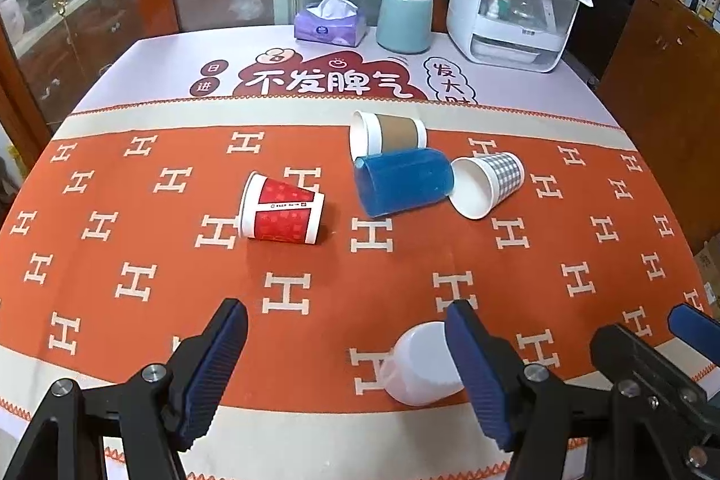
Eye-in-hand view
Real-world size check: the red cup at (276, 212) or the teal canister, which is smaller? Answer in JSON. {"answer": "red cup"}
in this photo, which way does the teal canister have to slide to end up at the red cup at (276, 212): right or left? Answer in JSON. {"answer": "left"}
When the red cup at (276, 212) is moved over to the purple tissue box at (345, 31), does it end up farther from the camera or closer to it? Answer in JSON. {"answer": "farther"}
